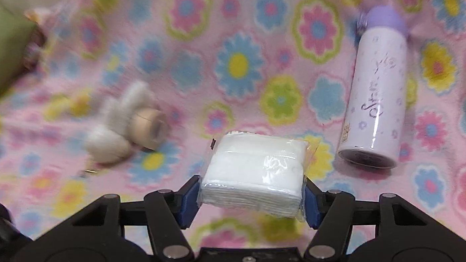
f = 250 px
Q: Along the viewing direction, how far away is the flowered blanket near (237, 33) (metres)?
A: 0.287
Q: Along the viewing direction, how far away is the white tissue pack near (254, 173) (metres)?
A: 0.123
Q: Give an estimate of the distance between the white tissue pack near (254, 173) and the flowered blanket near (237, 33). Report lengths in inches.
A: 8.3
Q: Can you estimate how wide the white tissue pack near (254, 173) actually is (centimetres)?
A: 5.1
